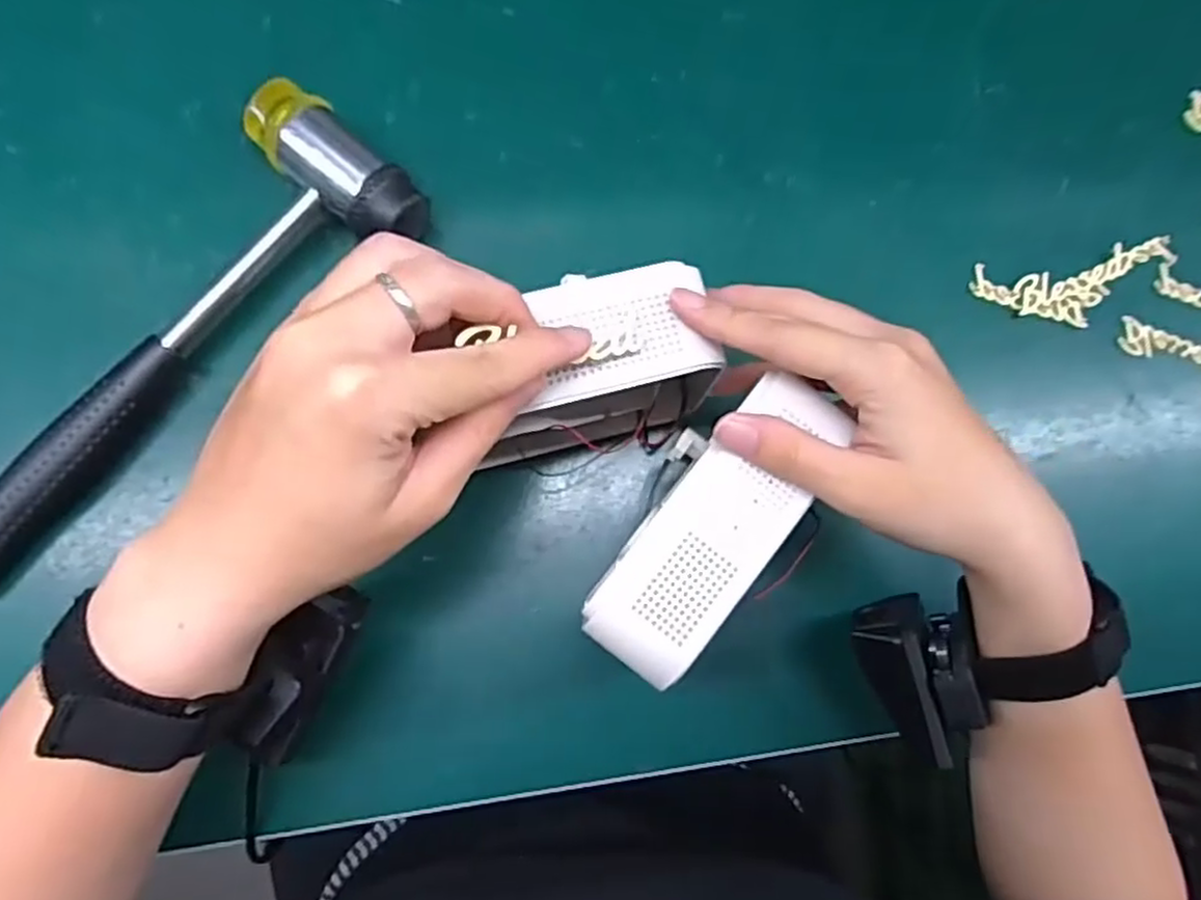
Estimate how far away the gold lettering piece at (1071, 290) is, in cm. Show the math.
Edges: (968, 290), (1174, 259)
Actual span ≈ 10.9 cm
Span in pixels = √((1174 − 968)² + (290 − 259)²) = 208 px
Focal length ≈ 750 px
Depth = focal length × actual span / span in pixels = 750 × 10.9 / 208 = 39.3 cm
